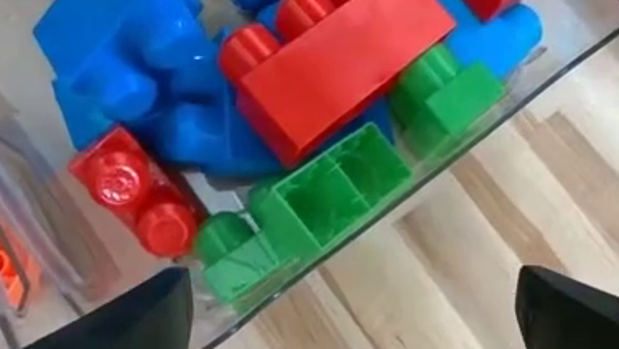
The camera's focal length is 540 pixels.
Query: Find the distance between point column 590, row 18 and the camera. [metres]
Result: Around 0.310 metres.
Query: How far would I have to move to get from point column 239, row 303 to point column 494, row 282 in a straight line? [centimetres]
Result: Around 13.6 centimetres.
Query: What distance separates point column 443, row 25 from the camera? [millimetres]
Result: Around 240 millimetres.
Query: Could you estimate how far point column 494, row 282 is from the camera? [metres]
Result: Around 0.284 metres.
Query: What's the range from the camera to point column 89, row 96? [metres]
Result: Around 0.230 metres.
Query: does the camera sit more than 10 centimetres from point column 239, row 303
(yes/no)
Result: Yes.
